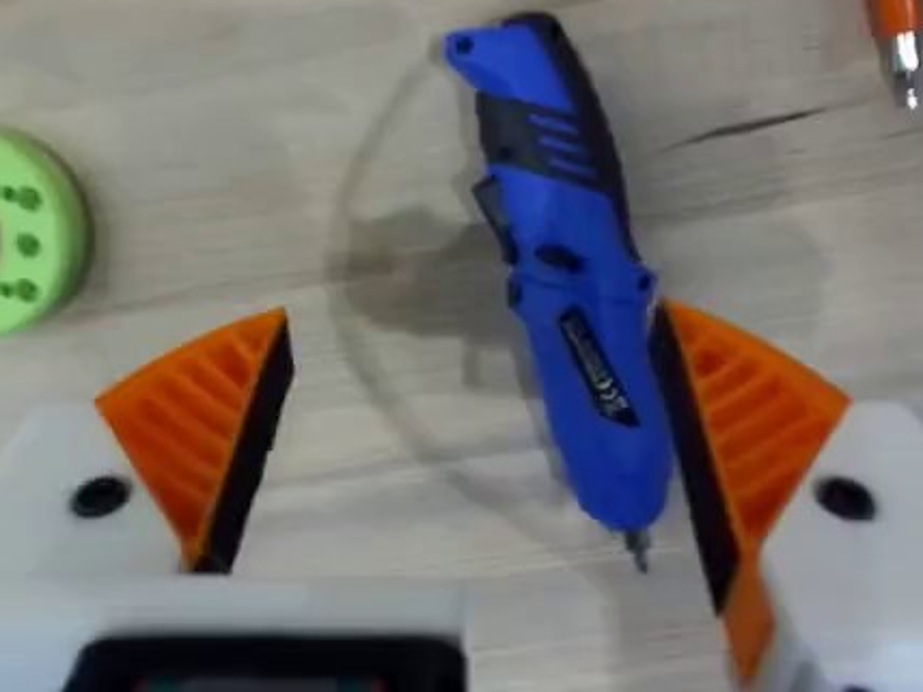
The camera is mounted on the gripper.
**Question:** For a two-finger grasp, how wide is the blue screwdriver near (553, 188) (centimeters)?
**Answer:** 5.2 centimeters

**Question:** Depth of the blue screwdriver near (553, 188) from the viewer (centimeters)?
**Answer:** 28.5 centimeters

